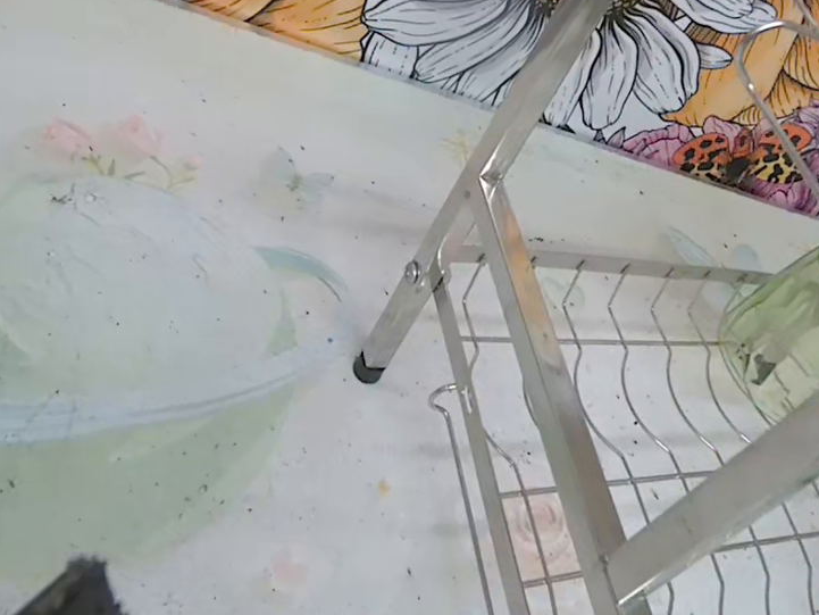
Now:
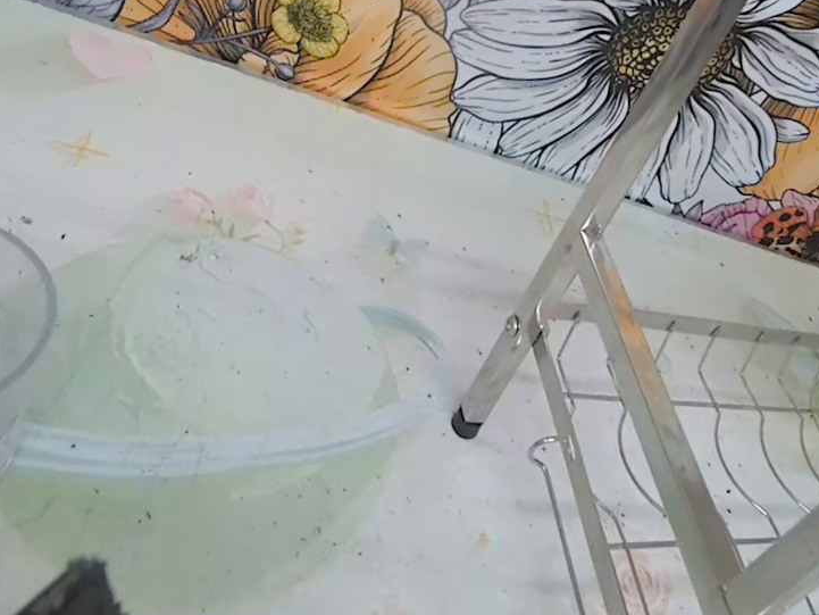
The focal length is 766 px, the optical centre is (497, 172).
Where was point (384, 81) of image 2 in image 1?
[289, 0]
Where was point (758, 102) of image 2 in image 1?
[681, 28]
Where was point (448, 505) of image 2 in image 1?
[346, 453]
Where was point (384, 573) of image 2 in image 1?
[276, 528]
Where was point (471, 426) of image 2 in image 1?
[373, 371]
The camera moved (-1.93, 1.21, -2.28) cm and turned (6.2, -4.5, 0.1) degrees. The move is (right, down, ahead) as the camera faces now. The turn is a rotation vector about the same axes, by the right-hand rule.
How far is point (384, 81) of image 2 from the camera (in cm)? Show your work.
Same point in image 1: (289, 0)
Lens distortion: small, but non-square pixels can throw off triangulation
Estimated depth ~ 62.5 cm
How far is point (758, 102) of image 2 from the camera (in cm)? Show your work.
Same point in image 1: (681, 28)
Lens distortion: small, but non-square pixels can throw off triangulation
Estimated depth ~ 66.4 cm
